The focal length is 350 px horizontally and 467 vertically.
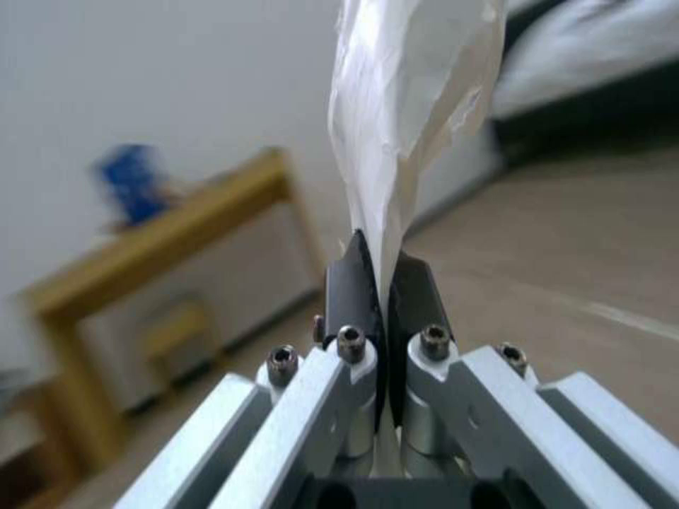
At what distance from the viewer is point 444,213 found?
258.3 cm

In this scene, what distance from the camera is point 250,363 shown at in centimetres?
201.3

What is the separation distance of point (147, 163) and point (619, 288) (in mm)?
2117

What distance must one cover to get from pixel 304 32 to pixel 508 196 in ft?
5.193

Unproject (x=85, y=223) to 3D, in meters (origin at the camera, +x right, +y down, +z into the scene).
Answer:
(-1.485, -0.152, 2.017)

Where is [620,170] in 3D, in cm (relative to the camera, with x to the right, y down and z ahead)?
(142.1, -32.8, 171.4)

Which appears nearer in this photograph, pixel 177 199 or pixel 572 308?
pixel 572 308

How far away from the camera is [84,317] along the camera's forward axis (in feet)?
6.698

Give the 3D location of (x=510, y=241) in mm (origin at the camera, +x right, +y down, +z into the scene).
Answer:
(847, -59, 1688)

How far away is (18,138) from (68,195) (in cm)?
32.2

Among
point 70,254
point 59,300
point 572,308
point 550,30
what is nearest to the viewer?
point 572,308

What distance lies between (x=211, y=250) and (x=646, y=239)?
2.233m

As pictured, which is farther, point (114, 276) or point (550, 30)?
point (550, 30)

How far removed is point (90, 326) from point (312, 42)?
1970 millimetres

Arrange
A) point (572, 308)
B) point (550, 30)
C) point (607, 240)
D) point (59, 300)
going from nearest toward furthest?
1. point (572, 308)
2. point (607, 240)
3. point (59, 300)
4. point (550, 30)

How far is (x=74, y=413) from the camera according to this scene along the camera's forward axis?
1.752 meters

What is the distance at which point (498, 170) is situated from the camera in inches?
110.26

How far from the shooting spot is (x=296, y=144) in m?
2.359

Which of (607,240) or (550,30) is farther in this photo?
(550,30)

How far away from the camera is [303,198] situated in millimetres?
2389

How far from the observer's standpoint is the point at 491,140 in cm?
275.4

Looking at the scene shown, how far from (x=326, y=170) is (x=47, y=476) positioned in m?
1.989

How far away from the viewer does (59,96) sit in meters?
1.938
